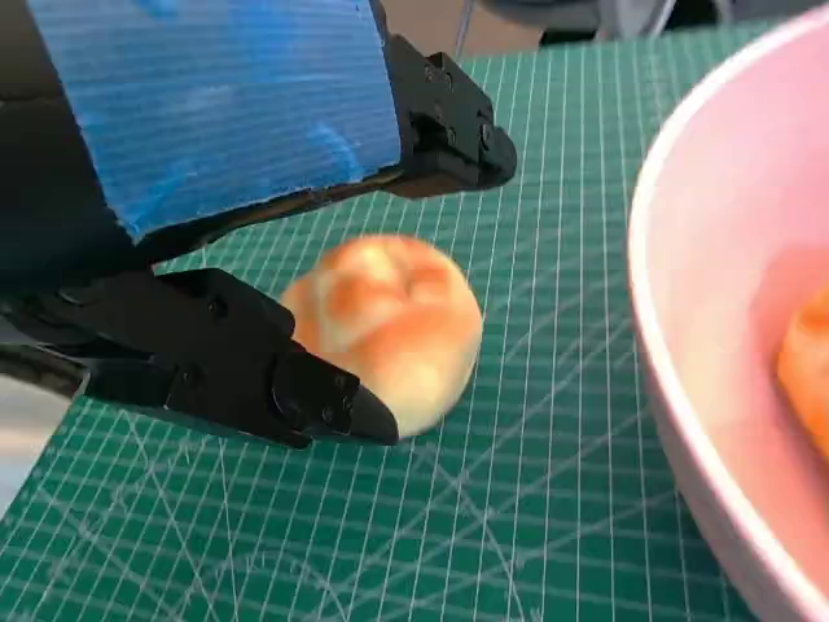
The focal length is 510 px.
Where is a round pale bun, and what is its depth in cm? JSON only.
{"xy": [381, 329], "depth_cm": 16.4}
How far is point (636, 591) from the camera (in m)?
0.146
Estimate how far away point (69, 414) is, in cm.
23.1
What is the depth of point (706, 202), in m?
0.133
